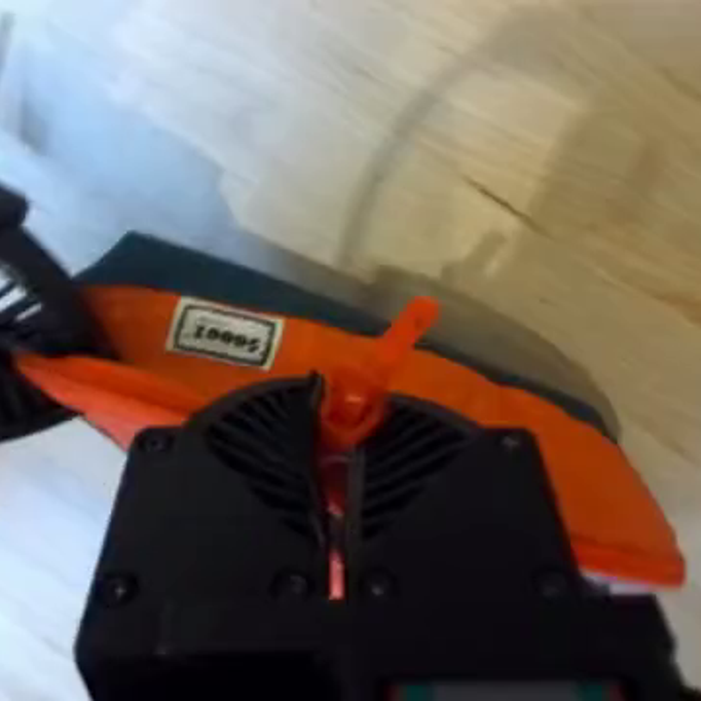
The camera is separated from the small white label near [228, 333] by 25.4 cm.
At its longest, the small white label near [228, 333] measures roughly 4.0 cm.
